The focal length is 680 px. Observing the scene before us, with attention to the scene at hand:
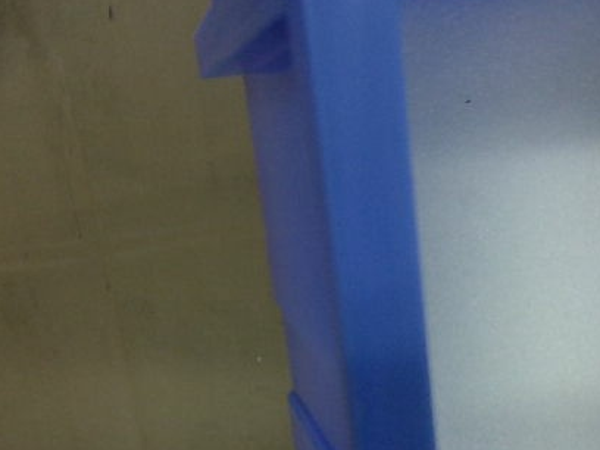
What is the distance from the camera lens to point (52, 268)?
366 millimetres

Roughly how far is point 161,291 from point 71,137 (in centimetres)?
9.2

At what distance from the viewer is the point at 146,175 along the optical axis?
35.9cm

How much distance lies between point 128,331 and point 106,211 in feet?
0.22

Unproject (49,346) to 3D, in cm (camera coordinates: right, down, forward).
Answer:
(-13.5, 6.6, 37.0)

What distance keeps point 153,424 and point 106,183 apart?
13.7 cm

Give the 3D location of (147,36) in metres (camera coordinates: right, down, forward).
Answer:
(-0.075, -0.093, 0.346)

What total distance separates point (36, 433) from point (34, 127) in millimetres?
166

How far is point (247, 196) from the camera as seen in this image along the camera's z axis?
1.171 feet

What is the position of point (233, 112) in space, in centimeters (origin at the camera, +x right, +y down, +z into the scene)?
(-3.3, -5.6, 34.7)

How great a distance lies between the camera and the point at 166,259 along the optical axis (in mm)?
367

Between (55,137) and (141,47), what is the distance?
0.06 metres

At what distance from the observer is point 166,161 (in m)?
0.36

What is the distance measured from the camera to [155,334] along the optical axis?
1.228 feet

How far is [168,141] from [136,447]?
0.17 metres

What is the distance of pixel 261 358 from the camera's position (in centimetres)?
37.2

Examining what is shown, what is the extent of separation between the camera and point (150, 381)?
378mm

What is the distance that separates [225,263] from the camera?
0.37 meters
